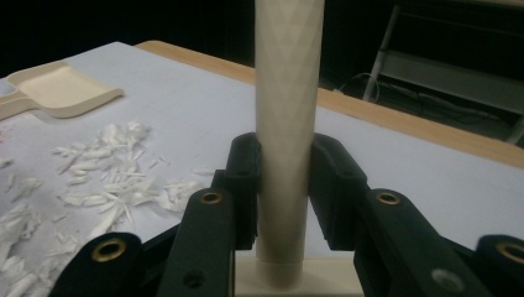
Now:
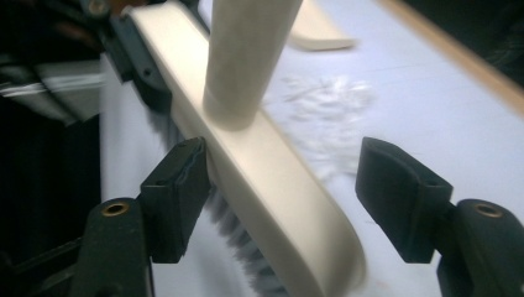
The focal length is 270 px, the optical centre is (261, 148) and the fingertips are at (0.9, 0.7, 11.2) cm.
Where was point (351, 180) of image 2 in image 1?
[146, 208]
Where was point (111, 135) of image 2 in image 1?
out of view
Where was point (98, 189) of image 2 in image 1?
out of view
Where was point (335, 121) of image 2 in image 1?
[116, 166]
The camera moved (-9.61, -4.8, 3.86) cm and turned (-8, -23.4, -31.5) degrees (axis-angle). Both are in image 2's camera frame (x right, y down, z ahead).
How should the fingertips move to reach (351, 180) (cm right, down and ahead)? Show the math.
In image 1: (146, 208)
Lens distortion: small
With the camera's turn undone = (146, 208) rotated by (8, 23.4, 31.5) degrees = (255, 133)
Parallax in x = 255 - 351 = -96 px
Pixels from centre = 255 - 261 = -6 px
Depth = (focal length * move right - pixels from centre * move ahead) / parallax = (270 * (-9.61) - (-6) * 3.86) / (-96) = (-2594.7 - (-23.16)) / (-96) = -2571.54 / (-96) = 26.8 cm
Right of the camera = (x - centre x) * depth / focal length = (351 - 261) * 26.8 / 270 = 8.9 cm
Down from the camera = (y - centre y) * depth / focal length = (180 - 148) * 26.8 / 270 = 3.2 cm
From the fingertips = (right, down, depth) - fingertips = (8.9, 3.2, 26.8) - (0.9, 0.7, 11.2) = (8.0, 2.5, 15.6) cm
Between the fingers? no
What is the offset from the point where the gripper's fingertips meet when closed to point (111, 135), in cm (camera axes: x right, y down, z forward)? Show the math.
In image 1: out of view, so can't triangulate
Depth ~ 26.0 cm
Right of the camera ~ -14.6 cm
Down from the camera ~ -1.2 cm
From the fingertips = (right, down, depth) - fingertips = (-14.6, -1.2, 26.0) - (0.9, 0.7, 11.2) = (-15.5, -1.9, 14.8) cm
Between the fingers? no
